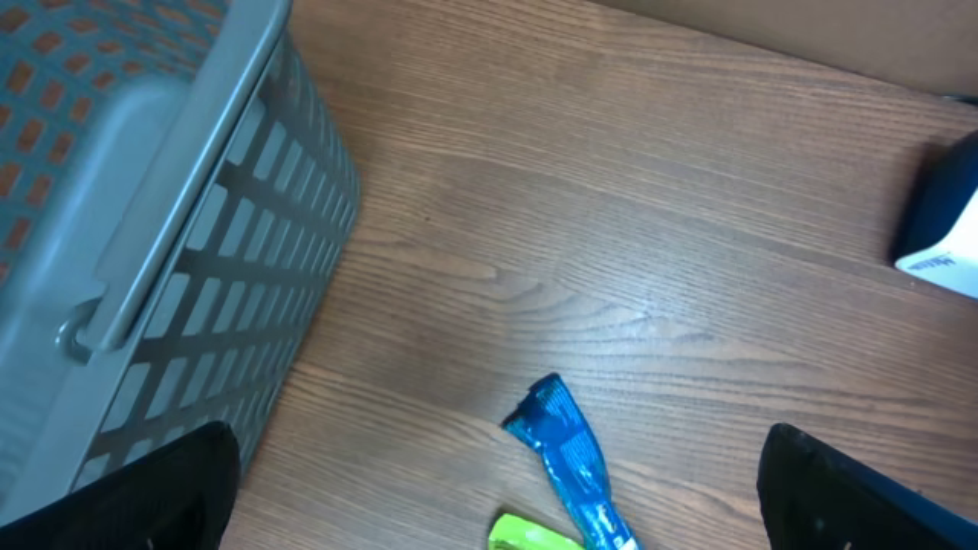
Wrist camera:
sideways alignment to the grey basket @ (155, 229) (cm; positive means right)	-10.1
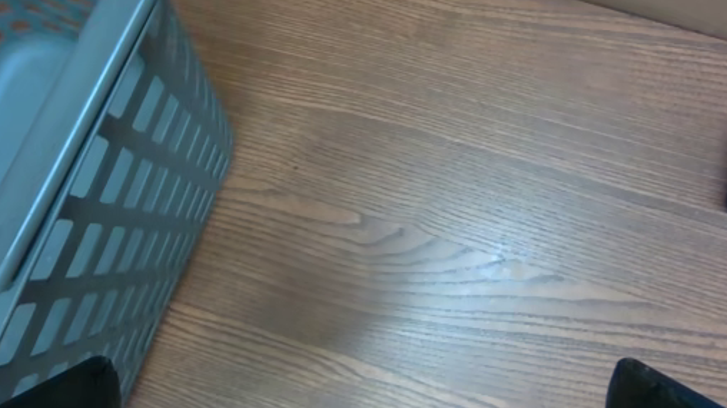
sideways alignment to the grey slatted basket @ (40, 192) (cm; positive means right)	-10.1
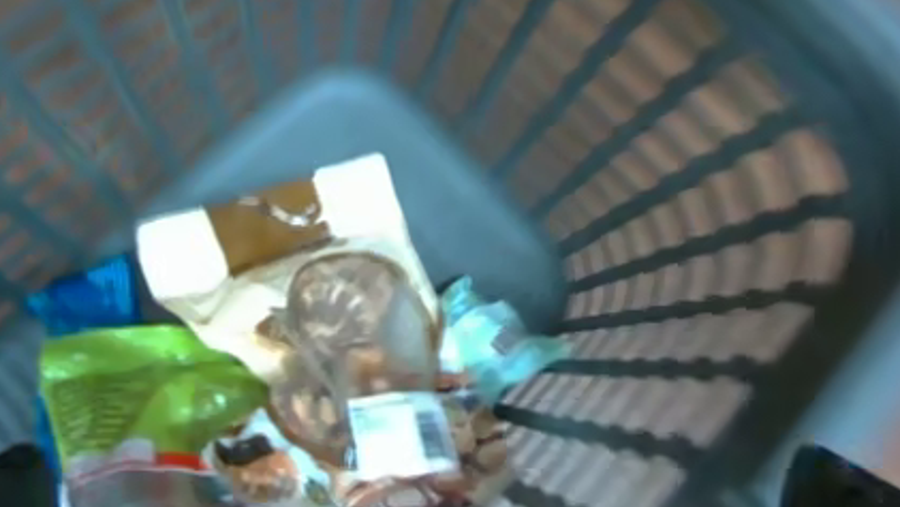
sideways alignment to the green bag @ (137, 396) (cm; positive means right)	-13.8
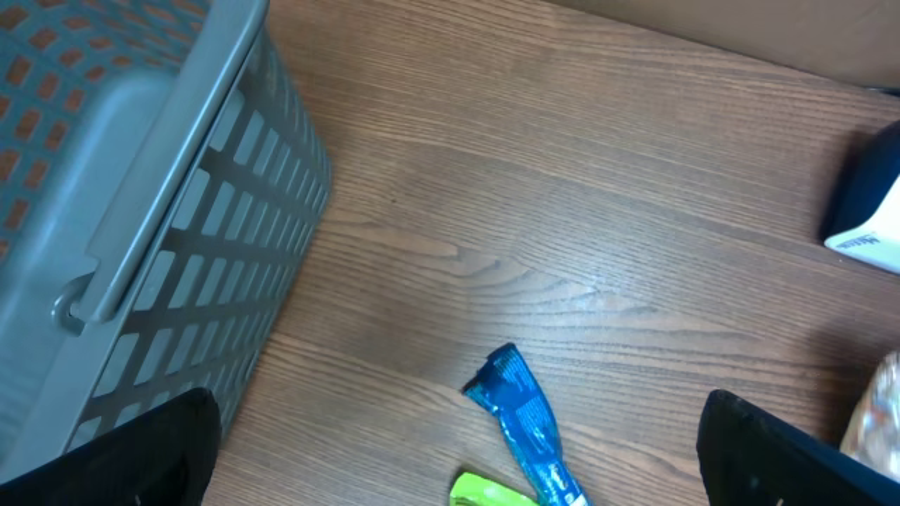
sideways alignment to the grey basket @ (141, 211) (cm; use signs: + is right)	-10.1
